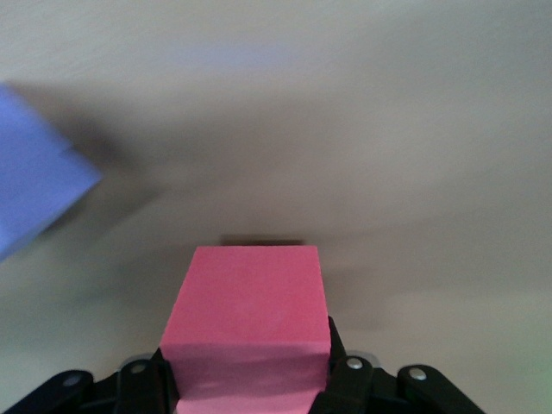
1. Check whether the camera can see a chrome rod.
Nope.
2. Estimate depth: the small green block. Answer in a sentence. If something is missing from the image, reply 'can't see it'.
can't see it
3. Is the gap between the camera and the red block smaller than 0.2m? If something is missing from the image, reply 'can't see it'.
Yep.
